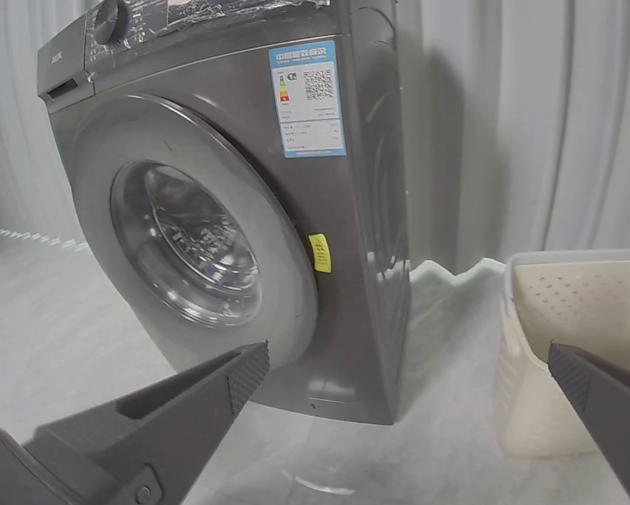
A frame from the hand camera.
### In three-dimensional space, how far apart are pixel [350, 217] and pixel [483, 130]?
Approximately 60 cm.

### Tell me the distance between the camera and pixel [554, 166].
Approximately 64 cm.

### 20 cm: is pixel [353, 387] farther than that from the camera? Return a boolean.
True

